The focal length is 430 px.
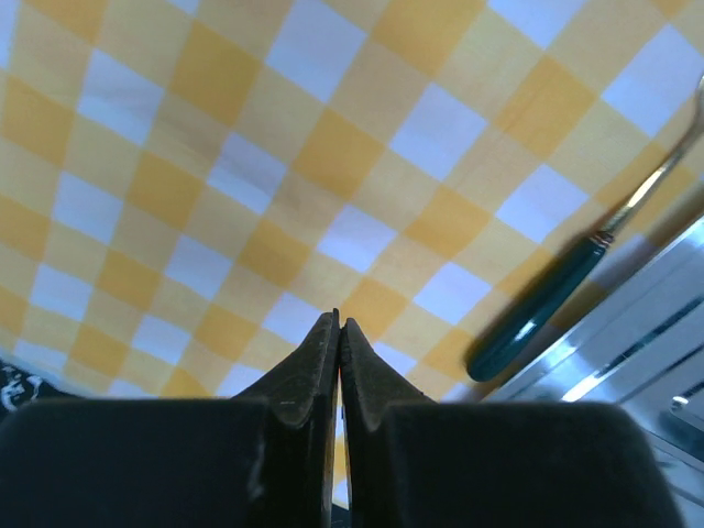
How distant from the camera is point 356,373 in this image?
0.300 ft

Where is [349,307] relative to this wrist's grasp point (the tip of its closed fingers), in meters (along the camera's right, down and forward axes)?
(0.004, 0.000, 0.049)

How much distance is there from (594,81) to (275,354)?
175 millimetres

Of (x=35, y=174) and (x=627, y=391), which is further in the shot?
(x=627, y=391)

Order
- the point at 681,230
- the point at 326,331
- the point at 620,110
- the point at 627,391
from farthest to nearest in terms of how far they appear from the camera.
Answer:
1. the point at 627,391
2. the point at 681,230
3. the point at 620,110
4. the point at 326,331

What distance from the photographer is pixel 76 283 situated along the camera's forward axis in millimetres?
205

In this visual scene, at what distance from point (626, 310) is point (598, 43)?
0.11 m

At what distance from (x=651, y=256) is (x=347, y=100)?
0.14 meters

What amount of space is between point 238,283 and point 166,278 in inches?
1.34

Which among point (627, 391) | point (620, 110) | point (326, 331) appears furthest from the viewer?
point (627, 391)

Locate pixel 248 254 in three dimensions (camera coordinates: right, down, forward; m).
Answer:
(-0.042, -0.005, 0.188)

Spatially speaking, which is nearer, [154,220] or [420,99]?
[420,99]

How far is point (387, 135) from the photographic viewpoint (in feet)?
0.51

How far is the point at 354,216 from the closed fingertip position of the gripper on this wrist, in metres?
0.05

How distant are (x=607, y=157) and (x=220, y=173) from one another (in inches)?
5.67

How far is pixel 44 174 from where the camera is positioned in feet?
0.58

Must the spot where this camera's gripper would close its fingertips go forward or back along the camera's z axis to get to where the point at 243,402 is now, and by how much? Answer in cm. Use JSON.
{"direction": "back", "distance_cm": 11.5}

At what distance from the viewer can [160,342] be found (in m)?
0.22

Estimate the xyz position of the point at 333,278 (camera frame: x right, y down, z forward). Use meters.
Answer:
(-0.005, 0.005, 0.190)

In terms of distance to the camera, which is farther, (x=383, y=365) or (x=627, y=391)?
(x=627, y=391)

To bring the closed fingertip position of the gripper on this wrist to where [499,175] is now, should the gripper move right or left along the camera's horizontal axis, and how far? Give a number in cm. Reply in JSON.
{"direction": "right", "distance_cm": 6.0}

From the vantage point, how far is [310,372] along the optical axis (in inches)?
3.62

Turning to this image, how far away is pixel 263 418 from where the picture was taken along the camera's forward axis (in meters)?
0.04

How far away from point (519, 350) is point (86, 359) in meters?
0.22

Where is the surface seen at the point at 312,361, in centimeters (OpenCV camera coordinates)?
(-0.7, 2.1, 9.8)

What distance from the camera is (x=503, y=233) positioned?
6.77 inches

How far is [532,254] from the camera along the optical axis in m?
0.18
